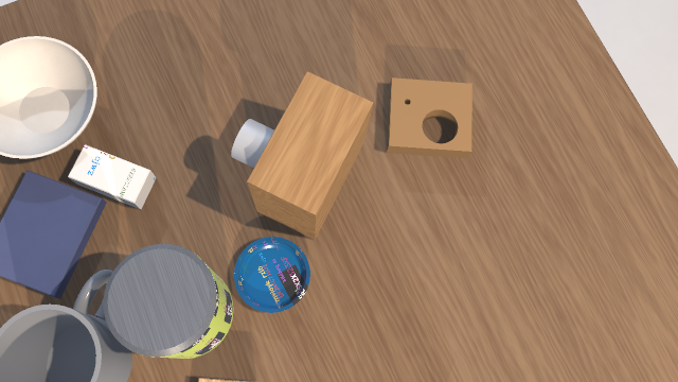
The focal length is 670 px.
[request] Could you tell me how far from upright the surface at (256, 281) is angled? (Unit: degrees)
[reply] ~90°
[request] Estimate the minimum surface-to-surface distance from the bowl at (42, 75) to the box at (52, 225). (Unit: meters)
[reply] ~0.012 m
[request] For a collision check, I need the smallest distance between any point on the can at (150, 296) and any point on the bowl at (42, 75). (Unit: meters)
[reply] ~0.127 m
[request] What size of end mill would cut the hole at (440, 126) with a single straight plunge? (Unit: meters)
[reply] ~0.031 m
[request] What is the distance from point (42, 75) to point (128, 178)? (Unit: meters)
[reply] ~0.130 m
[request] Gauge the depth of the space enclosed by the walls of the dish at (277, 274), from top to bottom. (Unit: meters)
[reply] ~0.008 m
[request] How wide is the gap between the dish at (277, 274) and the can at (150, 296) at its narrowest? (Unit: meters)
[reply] ~0.006 m
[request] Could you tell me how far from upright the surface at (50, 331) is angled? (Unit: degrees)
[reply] ~2°
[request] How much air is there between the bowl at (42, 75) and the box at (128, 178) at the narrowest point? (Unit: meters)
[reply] ~0.008 m
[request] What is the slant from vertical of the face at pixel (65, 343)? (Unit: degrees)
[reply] ~90°
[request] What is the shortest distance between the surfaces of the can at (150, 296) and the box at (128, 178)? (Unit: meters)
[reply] ~0.058 m
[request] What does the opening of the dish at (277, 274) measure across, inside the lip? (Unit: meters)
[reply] ~0.056 m
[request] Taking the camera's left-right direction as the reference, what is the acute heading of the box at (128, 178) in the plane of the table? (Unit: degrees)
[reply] ~21°
